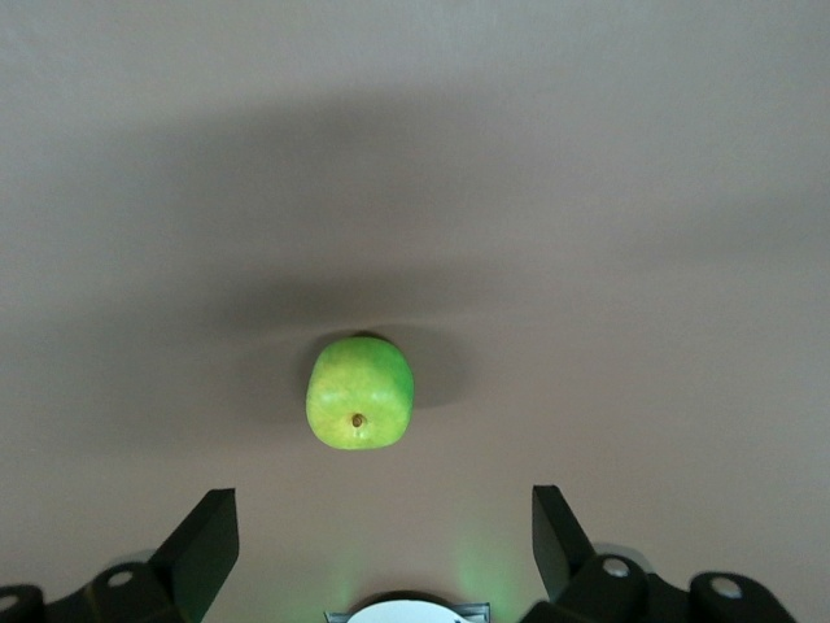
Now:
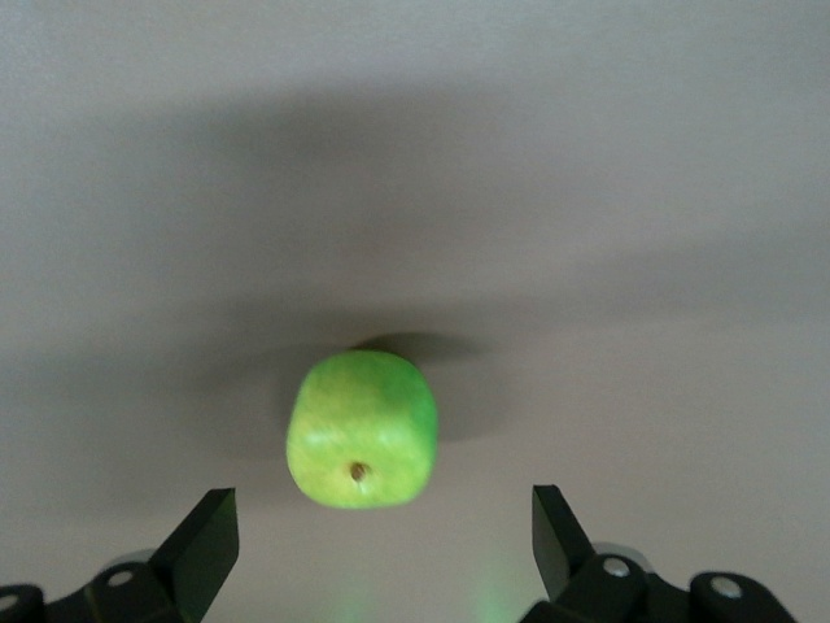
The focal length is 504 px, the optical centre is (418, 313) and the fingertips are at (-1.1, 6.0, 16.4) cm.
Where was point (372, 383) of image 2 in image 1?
[367, 357]
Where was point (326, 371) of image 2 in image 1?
[334, 350]
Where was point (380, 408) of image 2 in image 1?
[372, 375]
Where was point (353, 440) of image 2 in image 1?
[354, 397]
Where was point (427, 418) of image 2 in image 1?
[405, 382]
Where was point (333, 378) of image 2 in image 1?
[340, 354]
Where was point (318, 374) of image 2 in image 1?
[328, 352]
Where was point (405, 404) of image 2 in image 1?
[390, 372]
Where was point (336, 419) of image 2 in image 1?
[342, 383]
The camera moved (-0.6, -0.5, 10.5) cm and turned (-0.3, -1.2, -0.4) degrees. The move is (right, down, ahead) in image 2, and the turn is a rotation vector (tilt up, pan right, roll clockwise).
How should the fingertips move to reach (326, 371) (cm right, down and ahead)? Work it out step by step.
Same point in image 1: (334, 350)
Lens distortion: small
With the camera's turn undone = (334, 350) rotated by (0.3, 1.2, 0.4) degrees = (345, 347)
Shift in y = 347 − 371 = -24 px
Pixels from centre = 347 − 313 = 34 px
Depth = (focal length × move down − pixels from centre × move ahead) ÷ shift = (504 × (-0.5) − 34 × 10.5) ÷ (-24) = (-252 − 357) ÷ (-24) = -609 ÷ (-24) = 25.4 cm
Right of the camera = (x − centre x) × depth ÷ focal length = (326 − 418) × 25.4 ÷ 504 = -4.6 cm
Down from the camera = (y − centre y) × depth ÷ focal length = (371 − 313) × 25.4 ÷ 504 = 2.9 cm
Offset = (right, down, depth) − fingertips = (-4.6, 2.9, 25.4) − (-1.1, 6.0, 16.4) = (-3.5, -3.1, 9.0) cm
Is that point where the fingertips would close? no
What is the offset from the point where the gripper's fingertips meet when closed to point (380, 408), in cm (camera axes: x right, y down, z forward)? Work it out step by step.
Same point in image 1: (372, 375)
Lens distortion: small
With the camera's turn undone = (372, 375) rotated by (0.3, 1.2, 0.4) degrees = (382, 372)
Shift in y = 372 − 408 = -36 px
Pixels from centre = 372 − 313 = 59 px
Depth = (focal length × move down − pixels from centre × move ahead) ÷ shift = (504 × (-0.5) − 59 × 10.5) ÷ (-36) = (-252 − 619.5) ÷ (-36) = -871.5 ÷ (-36) = 24.2 cm
Right of the camera = (x − centre x) × depth ÷ focal length = (380 − 418) × 24.2 ÷ 504 = -1.8 cm
Down from the camera = (y − centre y) × depth ÷ focal length = (408 − 313) × 24.2 ÷ 504 = 4.6 cm
Offset = (right, down, depth) − fingertips = (-1.8, 4.6, 24.2) − (-1.1, 6.0, 16.4) = (-0.7, -1.4, 7.8) cm
Is that point where the fingertips would close? no
